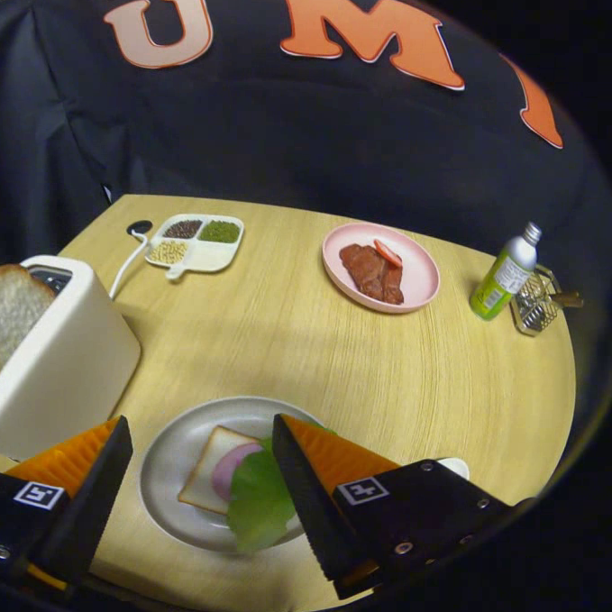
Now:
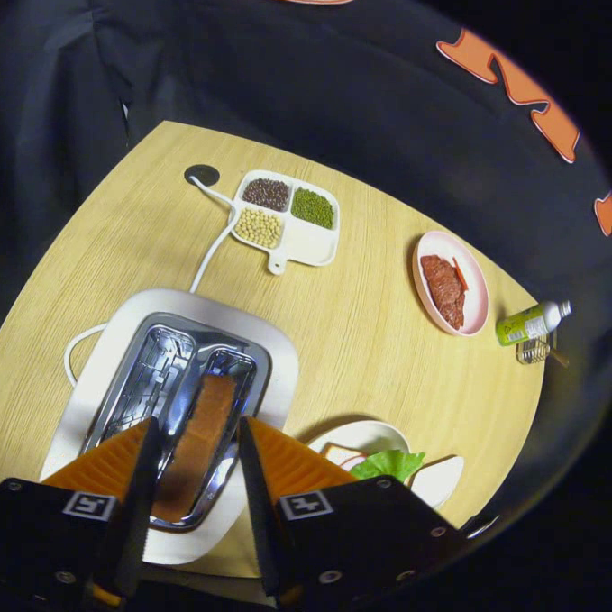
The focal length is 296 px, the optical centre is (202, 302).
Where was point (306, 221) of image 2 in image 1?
[210, 241]
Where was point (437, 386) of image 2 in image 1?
[381, 369]
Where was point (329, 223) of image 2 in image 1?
[232, 239]
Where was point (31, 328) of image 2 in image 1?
hidden
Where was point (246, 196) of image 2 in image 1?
[165, 234]
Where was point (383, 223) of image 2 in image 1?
[297, 232]
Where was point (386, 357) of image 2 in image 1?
[294, 341]
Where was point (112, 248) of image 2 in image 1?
hidden
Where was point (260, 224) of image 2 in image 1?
[170, 250]
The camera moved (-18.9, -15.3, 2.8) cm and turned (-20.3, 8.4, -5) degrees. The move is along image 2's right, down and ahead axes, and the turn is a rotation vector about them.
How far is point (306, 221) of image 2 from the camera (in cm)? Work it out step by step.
Same point in image 1: (210, 241)
Lens distortion: too large to triangulate
Depth by eye ≈ 39.6 cm
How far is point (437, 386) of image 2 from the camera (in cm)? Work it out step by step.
Same point in image 1: (381, 369)
Lens distortion: too large to triangulate
Depth by eye ≈ 32.6 cm
